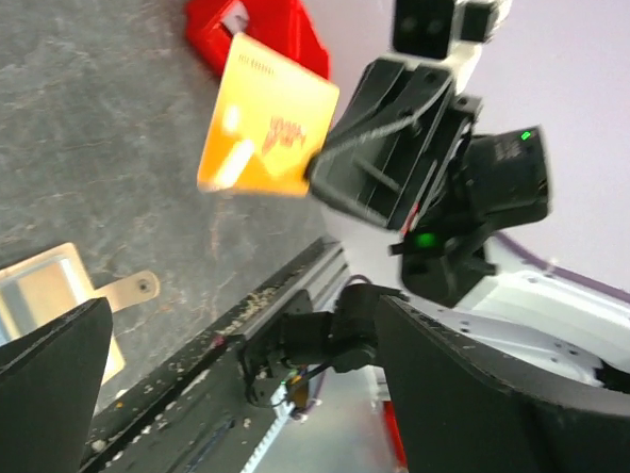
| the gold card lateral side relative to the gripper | right |
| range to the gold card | 190 millimetres |
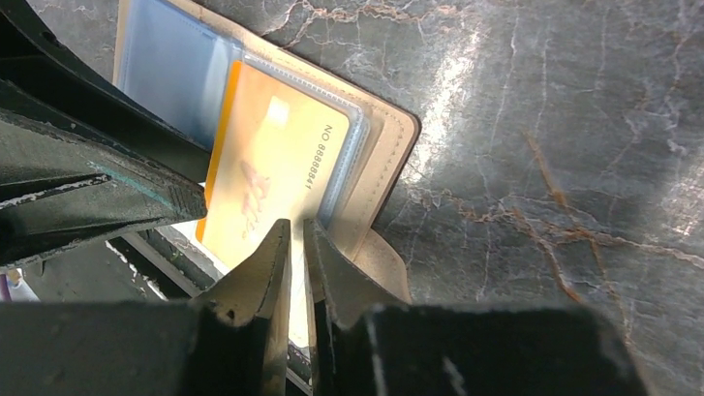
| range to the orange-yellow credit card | 150 millimetres |
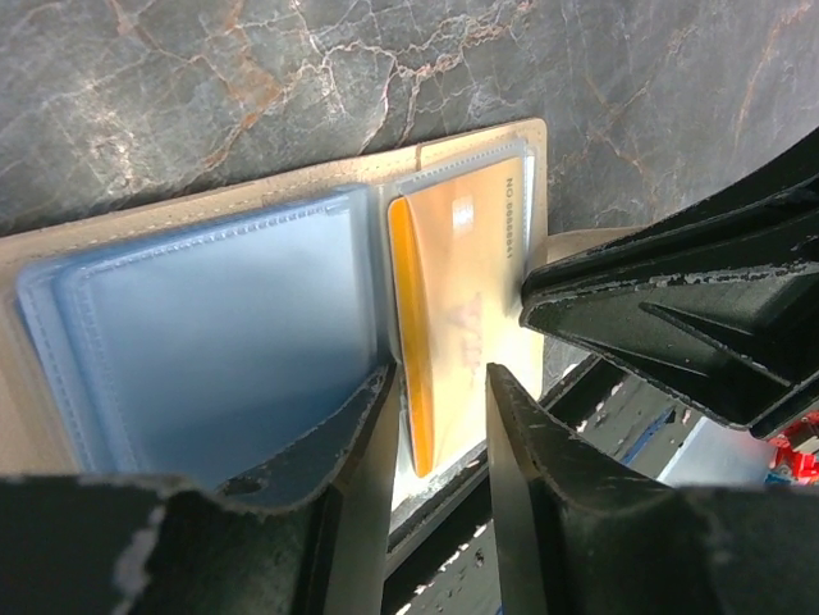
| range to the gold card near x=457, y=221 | 149 millimetres |
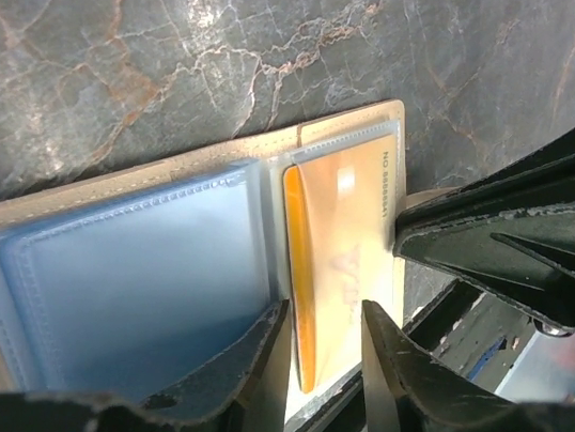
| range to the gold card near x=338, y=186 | 151 millimetres |
